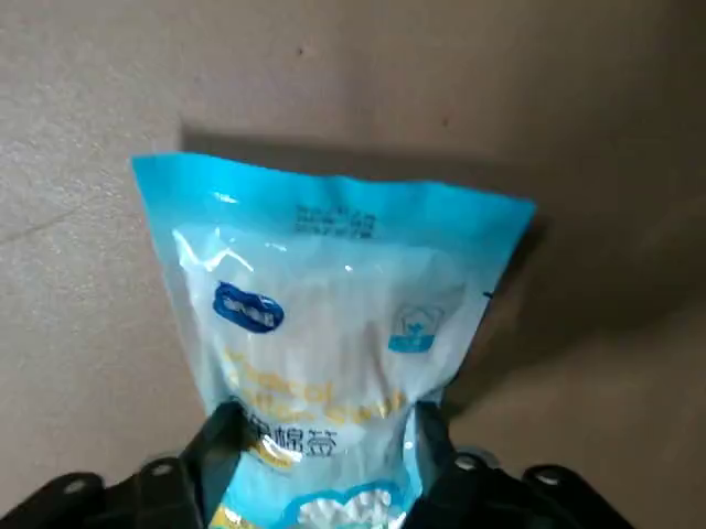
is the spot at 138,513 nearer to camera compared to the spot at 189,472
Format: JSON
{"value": true}
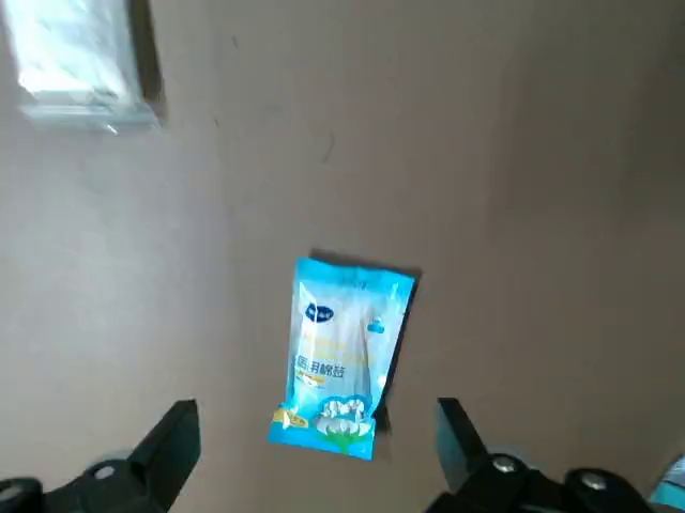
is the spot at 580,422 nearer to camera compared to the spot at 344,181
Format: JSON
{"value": false}
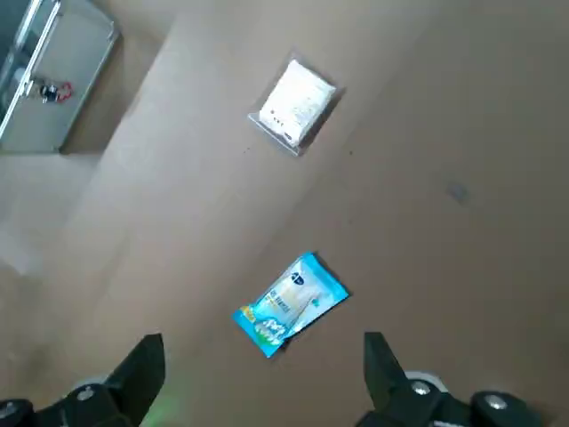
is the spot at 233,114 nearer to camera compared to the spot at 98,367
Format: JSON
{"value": true}
